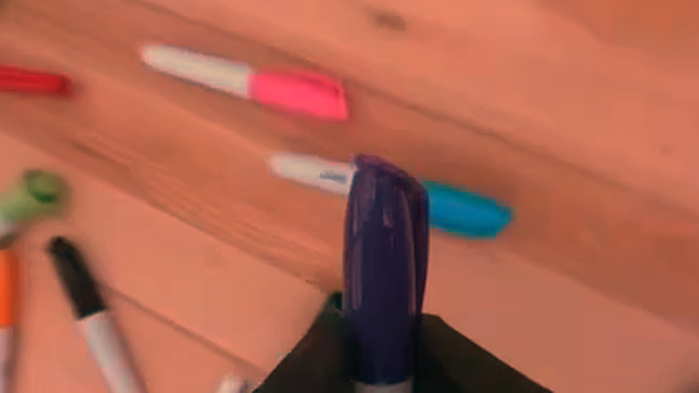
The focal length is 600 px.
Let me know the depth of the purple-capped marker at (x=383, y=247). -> 9.5 cm.
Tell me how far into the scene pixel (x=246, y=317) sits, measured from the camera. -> 24.0 cm.
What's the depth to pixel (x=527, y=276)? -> 20.7 cm.
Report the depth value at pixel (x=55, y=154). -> 25.9 cm.
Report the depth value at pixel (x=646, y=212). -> 19.5 cm.
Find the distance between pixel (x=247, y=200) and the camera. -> 23.4 cm.
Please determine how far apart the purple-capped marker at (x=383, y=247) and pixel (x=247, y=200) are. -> 14.7 cm.
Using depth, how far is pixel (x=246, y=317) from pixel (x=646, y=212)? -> 15.2 cm.
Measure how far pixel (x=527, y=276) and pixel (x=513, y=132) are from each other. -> 5.0 cm.
